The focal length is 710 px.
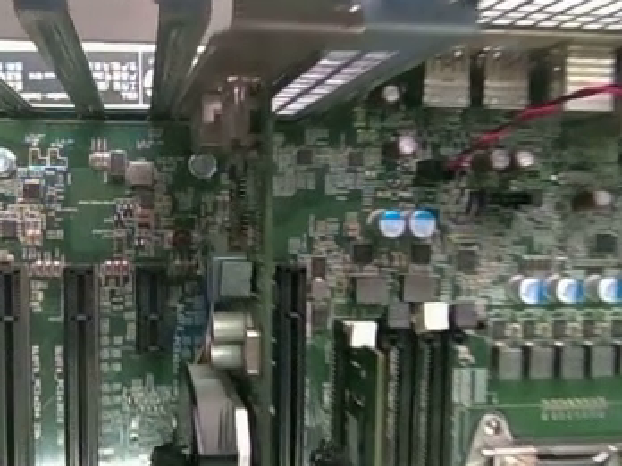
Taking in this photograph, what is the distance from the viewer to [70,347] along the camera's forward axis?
198 millimetres

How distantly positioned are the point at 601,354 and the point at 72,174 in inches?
6.79

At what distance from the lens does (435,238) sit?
0.737ft

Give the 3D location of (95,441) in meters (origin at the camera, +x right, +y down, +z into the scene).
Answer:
(-0.064, 0.062, 0.201)

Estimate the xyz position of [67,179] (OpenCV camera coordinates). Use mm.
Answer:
(-71, -16, 198)

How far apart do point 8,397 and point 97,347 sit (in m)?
0.03

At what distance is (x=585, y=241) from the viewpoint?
237mm

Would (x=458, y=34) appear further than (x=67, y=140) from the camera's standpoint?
No

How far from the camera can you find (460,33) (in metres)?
0.11

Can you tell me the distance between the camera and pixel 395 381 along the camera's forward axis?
21.9 centimetres

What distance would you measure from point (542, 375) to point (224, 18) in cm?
16.9

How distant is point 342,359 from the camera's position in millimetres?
214

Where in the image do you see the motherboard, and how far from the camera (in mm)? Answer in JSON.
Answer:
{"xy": [93, 284], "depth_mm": 199}

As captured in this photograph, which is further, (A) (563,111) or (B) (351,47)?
(A) (563,111)

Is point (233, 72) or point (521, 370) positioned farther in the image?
point (521, 370)

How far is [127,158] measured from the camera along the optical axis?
20.2 centimetres

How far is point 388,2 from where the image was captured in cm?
10.5

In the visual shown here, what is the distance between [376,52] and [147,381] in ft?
0.41
